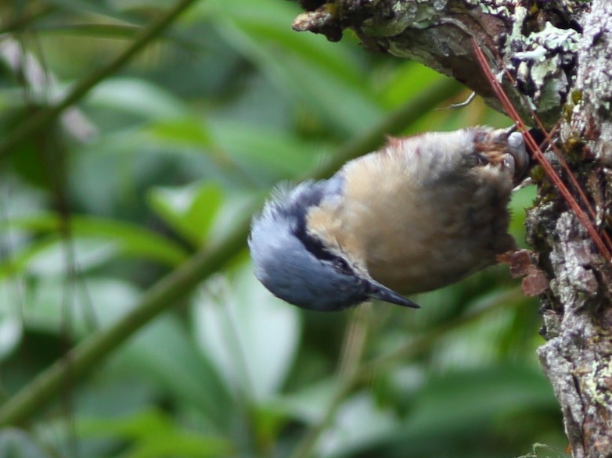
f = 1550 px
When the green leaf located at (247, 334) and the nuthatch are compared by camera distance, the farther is the green leaf.
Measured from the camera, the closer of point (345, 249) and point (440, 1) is point (440, 1).
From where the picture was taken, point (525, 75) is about 16 inches away.
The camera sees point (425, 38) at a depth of 16 inches.
